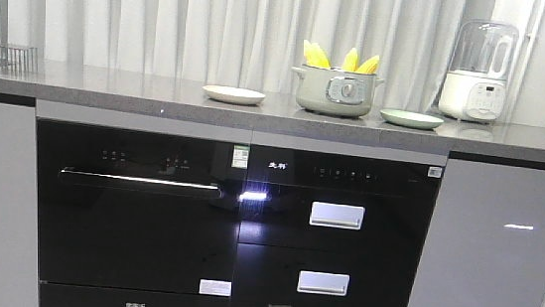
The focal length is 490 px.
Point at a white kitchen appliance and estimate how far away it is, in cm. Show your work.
Pixel: (474, 91)
Edge pixels: (467, 119), (491, 21)
Size in pixels = sqrt((491 - 467)^2 + (119 - 21)^2) = 101 px
True size: about 36.4 cm
Depth = focal length * true size / size in pixels = 490 * 36.4 / 101 = 176.6 cm
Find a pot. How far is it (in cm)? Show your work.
Pixel: (335, 91)
Edge pixels: (298, 87), (372, 97)
Size in pixels = sqrt((372 - 298)^2 + (97 - 87)^2) = 75 px
True size: about 24.5 cm
Depth = focal length * true size / size in pixels = 490 * 24.5 / 75 = 160.1 cm
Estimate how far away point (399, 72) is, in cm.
202.4
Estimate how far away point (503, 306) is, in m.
1.71
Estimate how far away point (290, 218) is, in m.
1.51
